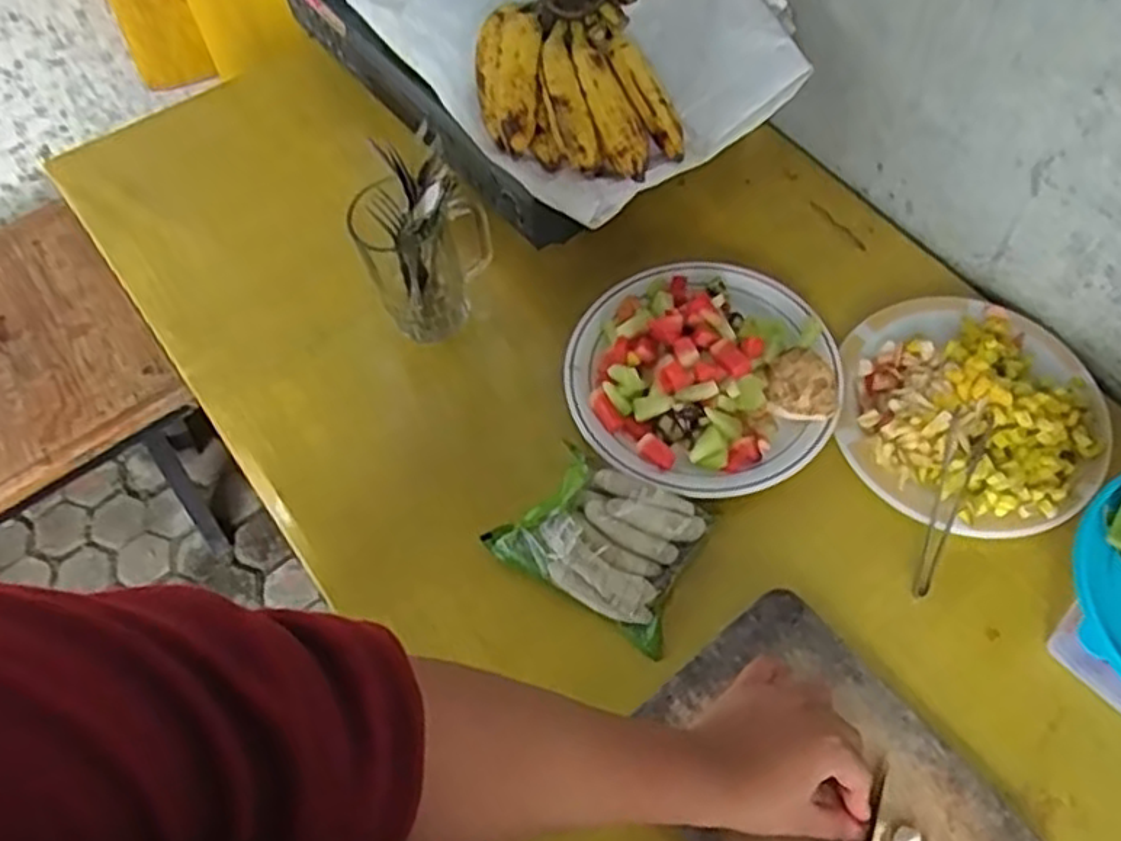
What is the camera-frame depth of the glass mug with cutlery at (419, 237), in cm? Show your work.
Edge pixels: (372, 141), (462, 325)
Actual size across the view ≈ 16.7 cm
Apparent size = √((462 − 372)² + (325 − 141)²) = 205 px
Focal length ≈ 860 px
Depth = focal length × actual size ÷ apparent size = 860 × 16.7 ÷ 205 = 70.1 cm
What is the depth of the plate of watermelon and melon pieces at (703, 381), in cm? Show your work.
Edge pixels: (563, 381), (842, 381)
Actual size across the view ≈ 22.7 cm
Apparent size = 842 − 563 = 279 px
Depth = focal length × actual size ÷ apparent size = 860 × 22.7 ÷ 279 = 70.0 cm
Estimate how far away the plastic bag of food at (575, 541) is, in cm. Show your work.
Edge pixels: (481, 535), (662, 653)
Actual size across the view ≈ 16.0 cm
Apparent size = √((662 − 481)² + (653 − 535)²) = 216 px
Depth = focal length × actual size ÷ apparent size = 860 × 16.0 ÷ 216 = 63.7 cm
